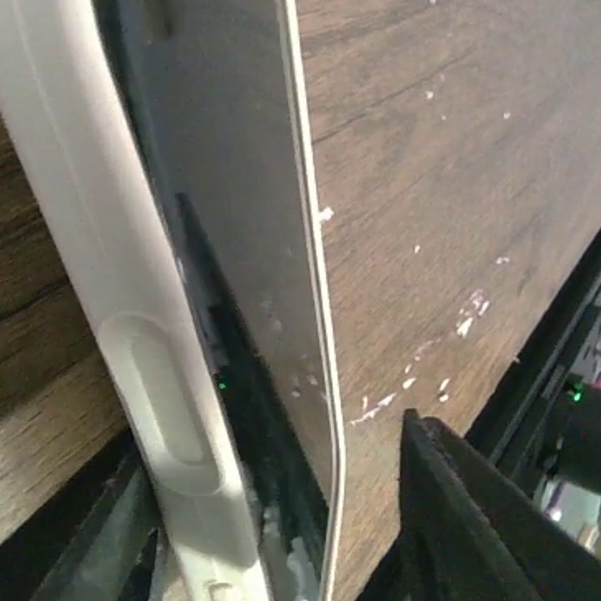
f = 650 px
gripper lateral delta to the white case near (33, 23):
Left by 2 centimeters
